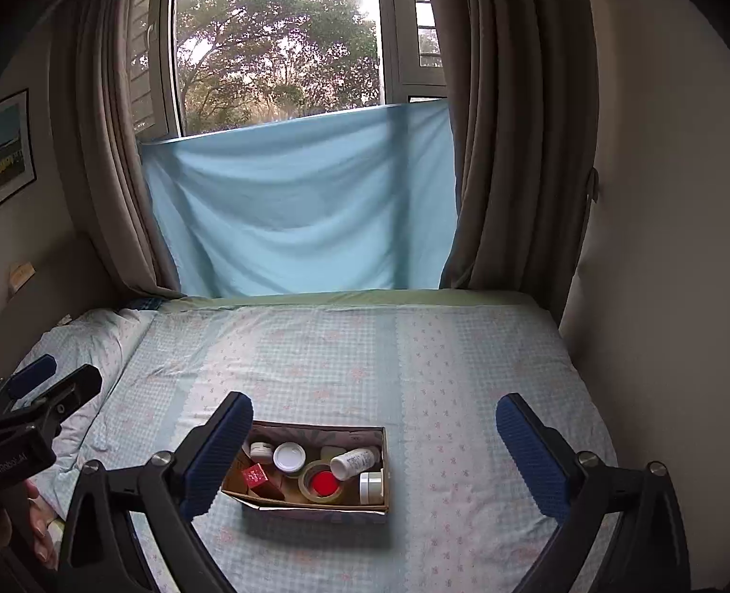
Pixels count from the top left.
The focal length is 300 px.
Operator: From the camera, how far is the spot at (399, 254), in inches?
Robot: 46.8 in
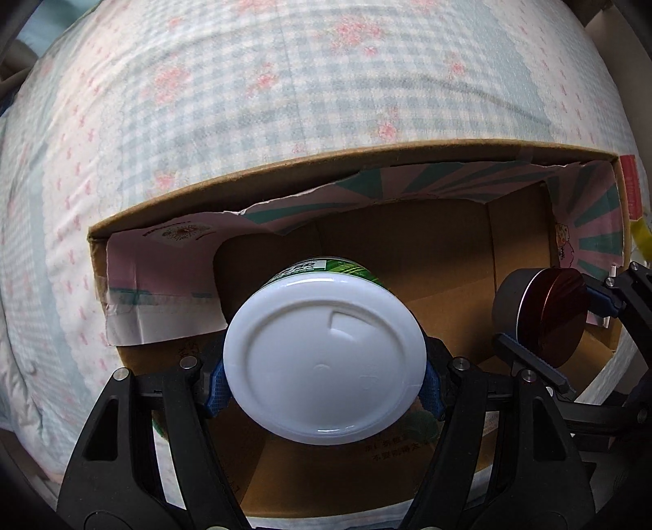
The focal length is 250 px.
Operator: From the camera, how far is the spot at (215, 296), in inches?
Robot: 5.8 in
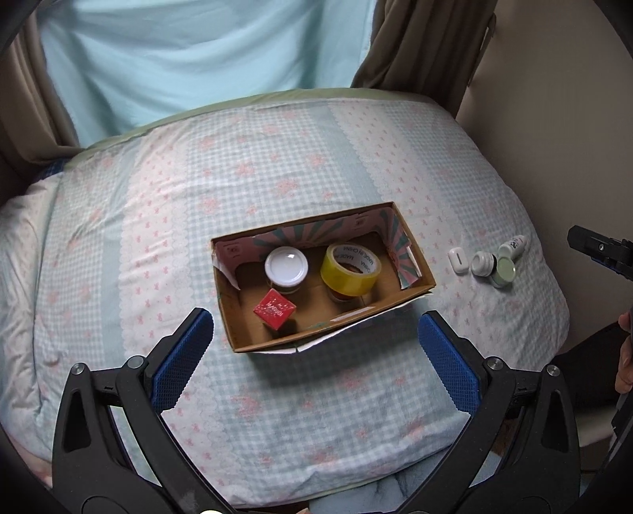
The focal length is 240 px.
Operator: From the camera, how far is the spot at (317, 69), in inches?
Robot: 33.5 in
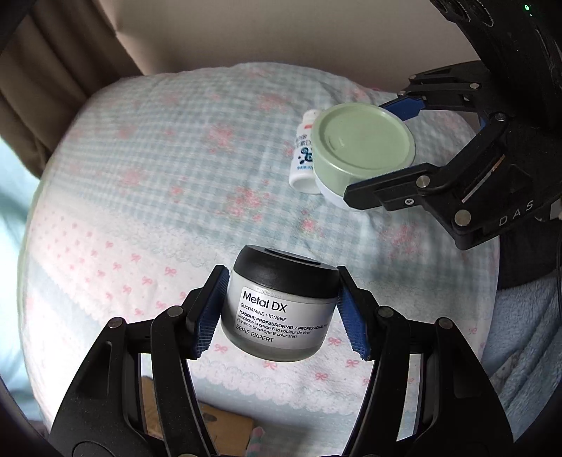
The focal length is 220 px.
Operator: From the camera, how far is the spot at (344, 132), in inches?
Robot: 5.3 in
